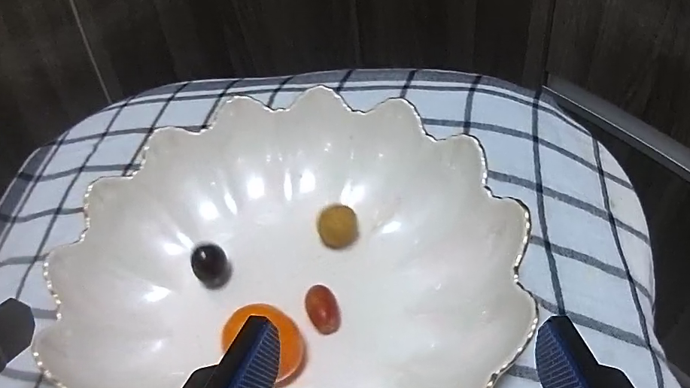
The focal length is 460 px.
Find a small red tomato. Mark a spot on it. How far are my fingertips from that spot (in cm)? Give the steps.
Where the fingertips would meet: pixel (411, 324), depth ≈ 12.9 cm
Small red tomato: pixel (319, 301), depth ≈ 25.8 cm
Ahead = object depth − fingertip depth = 25.8 − 12.9 = 12.9 cm
Right of the fingertips ≈ -5.2 cm
Down from the fingertips ≈ 2.3 cm
Straight-line distance = √(ahead² + right² + down²) = √(12.9² + (-5.2)² + 2.3²) = 14.1 cm
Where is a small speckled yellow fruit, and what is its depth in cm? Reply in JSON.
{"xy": [335, 222], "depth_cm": 30.0}
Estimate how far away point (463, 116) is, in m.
0.401
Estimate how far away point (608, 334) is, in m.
0.252
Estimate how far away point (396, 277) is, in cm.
28.9
